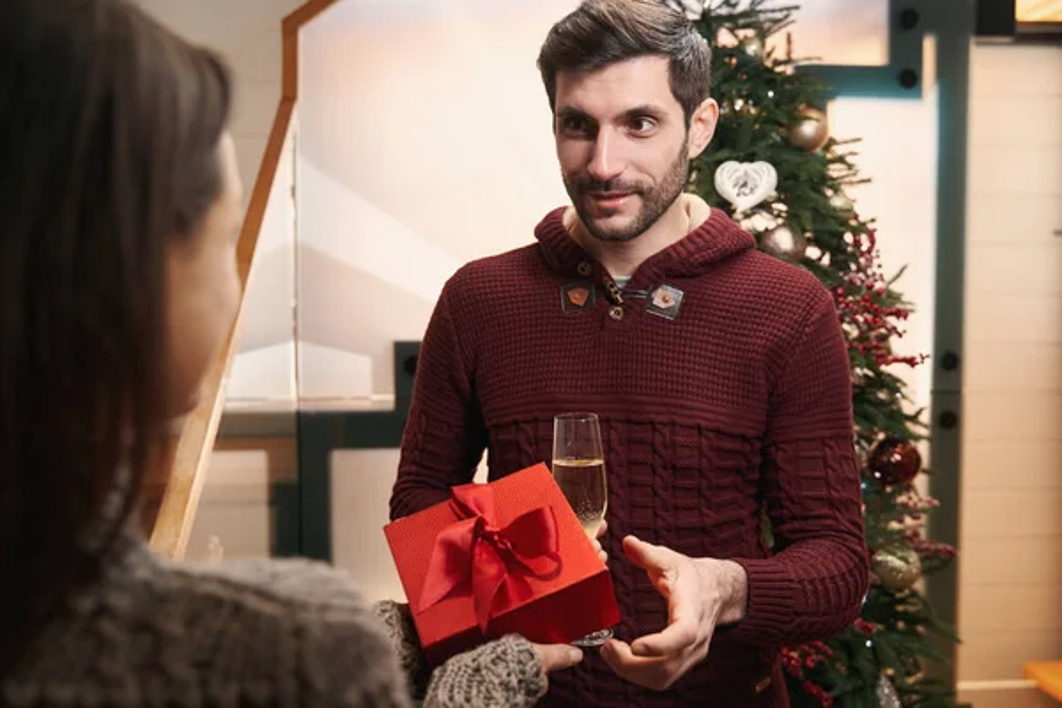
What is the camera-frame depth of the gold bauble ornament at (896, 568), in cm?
277.1
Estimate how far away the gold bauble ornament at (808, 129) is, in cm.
277.5
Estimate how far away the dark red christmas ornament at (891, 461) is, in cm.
277.0
